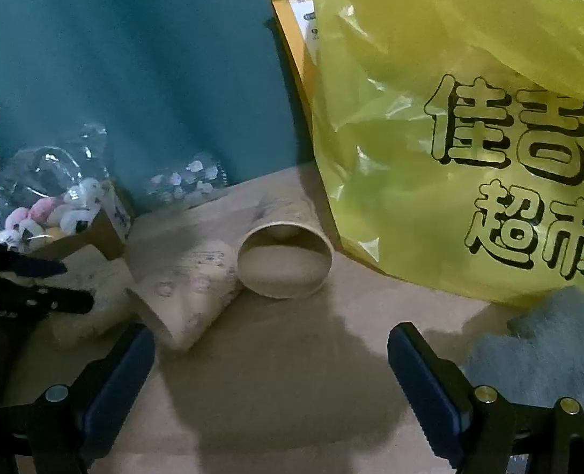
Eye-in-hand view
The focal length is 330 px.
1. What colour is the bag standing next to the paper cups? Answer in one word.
Yellow
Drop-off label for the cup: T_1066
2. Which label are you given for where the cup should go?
Label T_1066
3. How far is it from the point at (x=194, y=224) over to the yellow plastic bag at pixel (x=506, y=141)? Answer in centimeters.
Around 34.5cm.
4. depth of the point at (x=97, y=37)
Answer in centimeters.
About 31.0cm from the camera.
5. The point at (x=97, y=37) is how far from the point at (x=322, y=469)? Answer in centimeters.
approx 49.4cm
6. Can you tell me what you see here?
Several pale paper cups lie on their sides on a table beside a yellow plastic bag with large Chinese characters, with a grey cloth at the right, some small plush-looking items at the left and dark gripper parts at the edges.
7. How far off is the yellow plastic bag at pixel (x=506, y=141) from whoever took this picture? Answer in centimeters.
17.3cm.
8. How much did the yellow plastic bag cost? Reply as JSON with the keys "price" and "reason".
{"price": null, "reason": "can't tell the price from the photo"}
